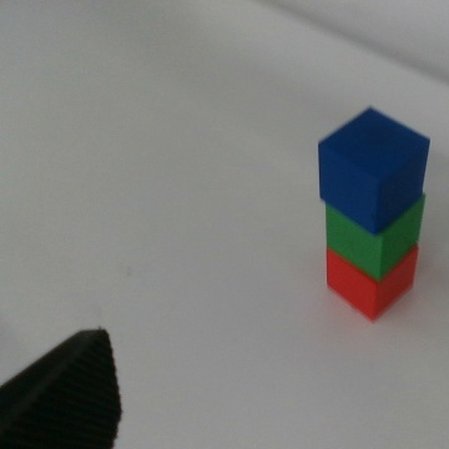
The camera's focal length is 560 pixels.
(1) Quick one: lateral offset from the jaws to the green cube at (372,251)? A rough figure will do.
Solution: About 4 cm right, I think.
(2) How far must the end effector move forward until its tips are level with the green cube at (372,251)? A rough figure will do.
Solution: Something like 25 cm.
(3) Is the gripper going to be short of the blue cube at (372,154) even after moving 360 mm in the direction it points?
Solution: no
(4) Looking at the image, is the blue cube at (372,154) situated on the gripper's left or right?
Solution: Should be right.
